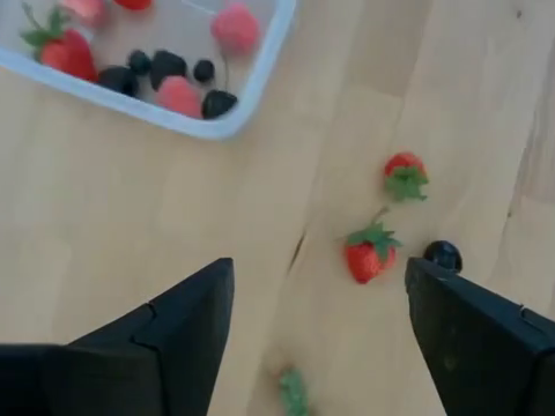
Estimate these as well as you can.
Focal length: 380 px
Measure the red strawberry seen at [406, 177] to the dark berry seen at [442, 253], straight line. approximately 5.6 centimeters
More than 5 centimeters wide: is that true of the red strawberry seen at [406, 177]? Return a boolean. false
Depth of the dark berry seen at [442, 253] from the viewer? approximately 24.9 centimeters
